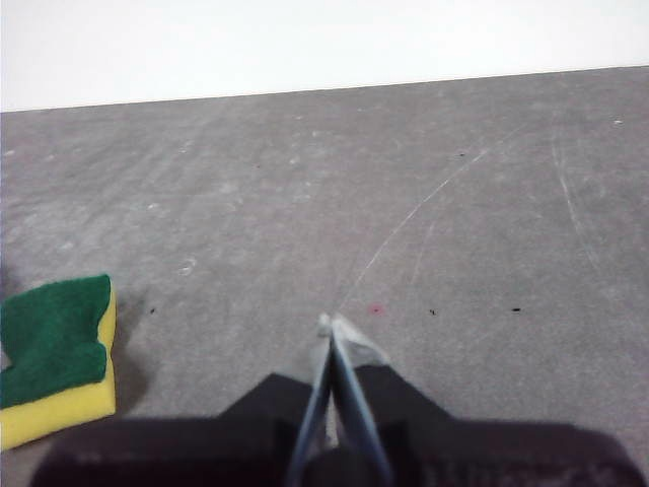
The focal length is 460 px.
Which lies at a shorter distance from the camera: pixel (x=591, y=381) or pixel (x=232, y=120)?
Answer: pixel (x=591, y=381)
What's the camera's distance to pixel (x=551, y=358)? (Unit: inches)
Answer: 10.4
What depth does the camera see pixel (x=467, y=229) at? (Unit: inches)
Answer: 14.9
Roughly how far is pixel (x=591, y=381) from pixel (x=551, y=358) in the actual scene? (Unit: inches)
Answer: 0.9
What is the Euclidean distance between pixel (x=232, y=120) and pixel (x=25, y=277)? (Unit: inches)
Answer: 14.5
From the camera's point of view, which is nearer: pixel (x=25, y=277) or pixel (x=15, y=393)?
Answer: pixel (x=15, y=393)
